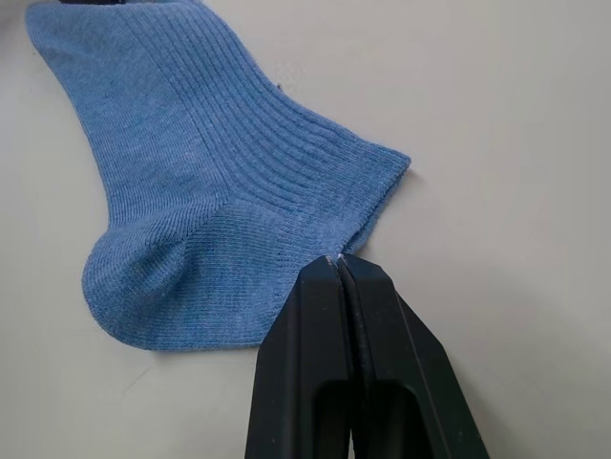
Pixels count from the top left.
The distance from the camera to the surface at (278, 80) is 14.2 cm.
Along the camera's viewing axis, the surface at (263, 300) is 10.4 cm out.
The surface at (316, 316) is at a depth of 6.6 cm.
